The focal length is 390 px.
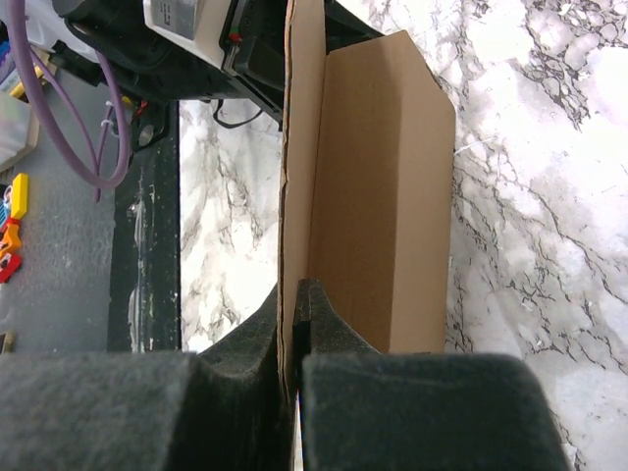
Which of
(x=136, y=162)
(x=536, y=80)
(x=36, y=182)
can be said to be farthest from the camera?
(x=36, y=182)

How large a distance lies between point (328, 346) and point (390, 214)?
104 mm

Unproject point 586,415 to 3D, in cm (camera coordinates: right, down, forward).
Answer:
(14.5, 9.6, 20.5)

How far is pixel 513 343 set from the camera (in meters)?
0.231

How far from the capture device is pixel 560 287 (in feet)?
0.739

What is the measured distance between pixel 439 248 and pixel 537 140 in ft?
0.328

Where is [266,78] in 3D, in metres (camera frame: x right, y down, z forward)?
(-0.030, -0.097, 0.235)

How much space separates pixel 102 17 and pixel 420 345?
27.4 cm

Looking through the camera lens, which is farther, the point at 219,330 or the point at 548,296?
the point at 219,330

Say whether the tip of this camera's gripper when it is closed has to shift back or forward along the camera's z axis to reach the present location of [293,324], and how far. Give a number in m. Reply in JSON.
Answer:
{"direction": "back", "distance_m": 0.048}

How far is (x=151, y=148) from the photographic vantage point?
512mm

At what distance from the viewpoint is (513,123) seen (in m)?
0.263

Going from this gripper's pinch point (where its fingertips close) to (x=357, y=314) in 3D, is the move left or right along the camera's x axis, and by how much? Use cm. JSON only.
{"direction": "right", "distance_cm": 2.6}

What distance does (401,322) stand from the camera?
183 millimetres

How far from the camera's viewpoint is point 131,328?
440 millimetres

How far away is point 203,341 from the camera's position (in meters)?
0.375

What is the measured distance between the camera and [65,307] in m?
0.536

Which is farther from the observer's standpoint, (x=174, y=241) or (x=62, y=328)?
(x=62, y=328)

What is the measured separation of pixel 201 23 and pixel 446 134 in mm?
165

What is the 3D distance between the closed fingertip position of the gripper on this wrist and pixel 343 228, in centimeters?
4.3

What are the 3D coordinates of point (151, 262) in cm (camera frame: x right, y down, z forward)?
(-19.3, 2.9, 45.2)

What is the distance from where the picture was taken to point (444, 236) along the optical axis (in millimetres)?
248

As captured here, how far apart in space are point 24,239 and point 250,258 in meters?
0.551

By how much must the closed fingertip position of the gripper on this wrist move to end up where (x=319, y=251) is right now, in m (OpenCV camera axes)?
(0.008, -0.012, 0.032)

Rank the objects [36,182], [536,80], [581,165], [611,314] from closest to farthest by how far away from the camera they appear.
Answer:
[611,314], [581,165], [536,80], [36,182]

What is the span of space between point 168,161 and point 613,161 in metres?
0.447
